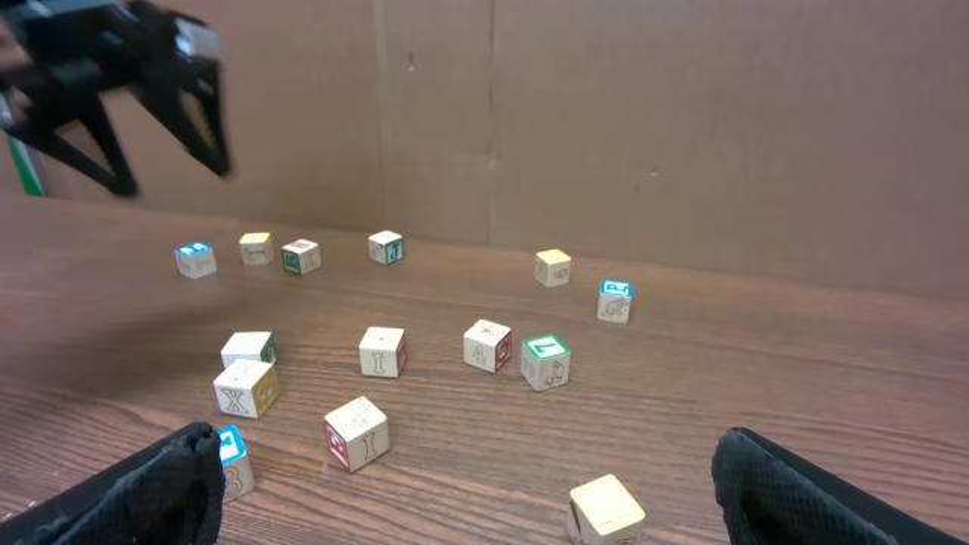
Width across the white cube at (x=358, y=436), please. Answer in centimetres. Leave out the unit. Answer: 4.1
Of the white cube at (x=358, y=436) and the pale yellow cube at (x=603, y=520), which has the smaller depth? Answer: pale yellow cube
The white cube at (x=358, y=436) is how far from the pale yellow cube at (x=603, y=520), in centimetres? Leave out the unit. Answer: 15.2
